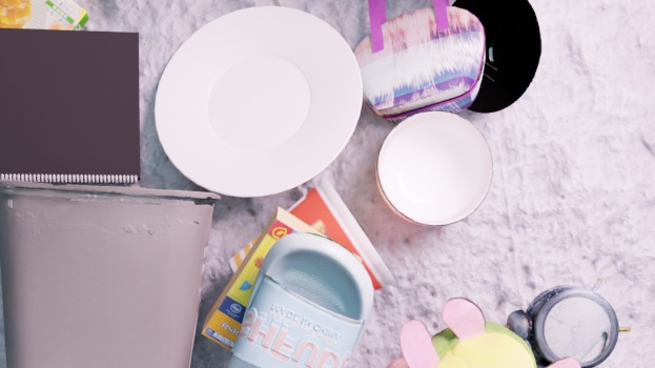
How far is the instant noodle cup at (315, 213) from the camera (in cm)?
93.2
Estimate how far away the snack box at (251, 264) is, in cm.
86.2
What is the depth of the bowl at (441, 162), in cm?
95.9
